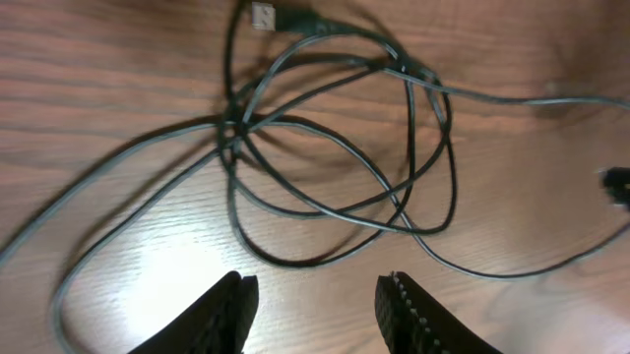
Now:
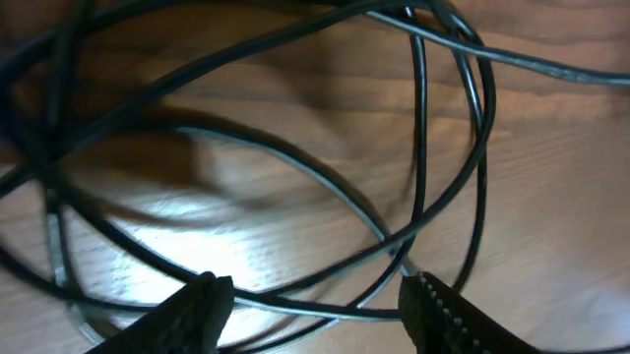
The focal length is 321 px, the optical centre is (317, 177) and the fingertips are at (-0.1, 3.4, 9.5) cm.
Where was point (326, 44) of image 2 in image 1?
[361, 85]
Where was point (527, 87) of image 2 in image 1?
[475, 111]
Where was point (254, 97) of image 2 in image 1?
[325, 111]
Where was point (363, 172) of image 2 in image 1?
[378, 156]
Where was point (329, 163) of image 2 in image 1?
[360, 149]
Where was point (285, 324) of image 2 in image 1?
[341, 246]
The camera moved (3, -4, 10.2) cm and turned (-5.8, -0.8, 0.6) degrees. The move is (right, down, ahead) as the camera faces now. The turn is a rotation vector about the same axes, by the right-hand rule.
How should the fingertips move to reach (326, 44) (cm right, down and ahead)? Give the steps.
Match in image 1: (361, 85)
Lens distortion: small
With the camera's turn undone = (361, 85) rotated by (5.8, 0.8, -0.6) degrees = (366, 48)
Shift in x = 366 - 326 = 40 px
Pixels from centre = 366 - 317 = 49 px
Depth = (focal length * move right - pixels from centre * move ahead) / shift = (321 * 3 - 49 * 10.2) / 40 = (963 - 499.8) / 40 = 463.2 / 40 = 11.6 cm
Right of the camera = (x - centre x) * depth / focal length = (326 - 317) * 11.6 / 321 = 0.3 cm
Down from the camera = (y - centre y) * depth / focal length = (44 - 177) * 11.6 / 321 = -4.8 cm
From the fingertips = (right, down, depth) - fingertips = (0.3, -4.8, 11.6) - (-0.1, 3.4, 9.5) = (0.4, -8.2, 2.1) cm
Between the fingers? no
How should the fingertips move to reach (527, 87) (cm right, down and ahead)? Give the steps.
Match in image 1: (475, 111)
Lens distortion: small
With the camera's turn undone = (475, 111) rotated by (5.8, 0.8, -0.6) degrees = (484, 74)
Shift in x = 484 - 527 = -43 px
Pixels from centre = 484 - 317 = 167 px
Depth = (focal length * move right - pixels from centre * move ahead) / shift = (321 * 3 - 167 * 10.2) / (-43) = (963 - 1703.4) / (-43) = -740.4 / (-43) = 17.2 cm
Right of the camera ~ 11.4 cm
Down from the camera ~ -4.9 cm
From the fingertips = (right, down, depth) - fingertips = (11.4, -4.9, 17.2) - (-0.1, 3.4, 9.5) = (11.5, -8.3, 7.7) cm
Between the fingers? no
